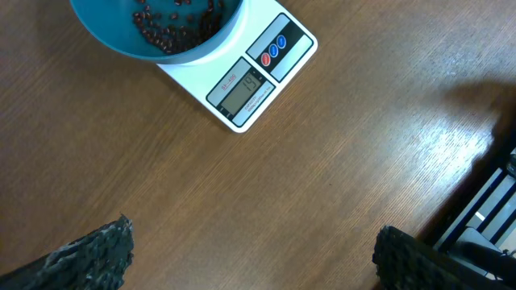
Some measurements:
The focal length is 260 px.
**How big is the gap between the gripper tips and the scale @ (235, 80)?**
9.7 inches.

